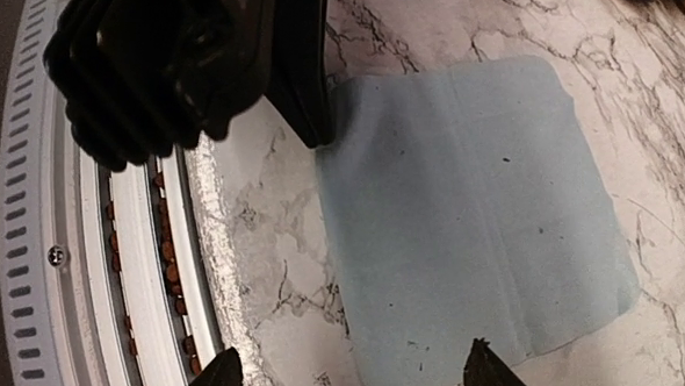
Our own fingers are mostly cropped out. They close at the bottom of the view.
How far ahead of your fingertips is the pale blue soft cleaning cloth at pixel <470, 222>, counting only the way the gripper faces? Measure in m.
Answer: roughly 0.076m
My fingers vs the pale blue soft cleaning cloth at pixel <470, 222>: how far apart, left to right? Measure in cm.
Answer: right 5.1cm
